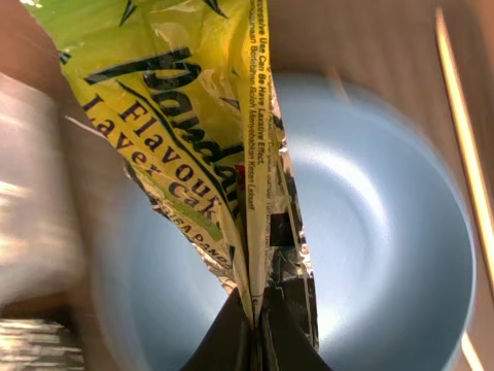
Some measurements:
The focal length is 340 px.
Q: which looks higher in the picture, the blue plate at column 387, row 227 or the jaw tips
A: The blue plate at column 387, row 227
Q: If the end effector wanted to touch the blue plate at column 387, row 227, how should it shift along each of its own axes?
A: 3.5 inches right, 1.9 inches down and 4.5 inches forward
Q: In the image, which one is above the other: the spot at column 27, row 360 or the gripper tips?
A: The gripper tips
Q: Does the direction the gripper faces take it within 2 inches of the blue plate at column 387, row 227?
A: No
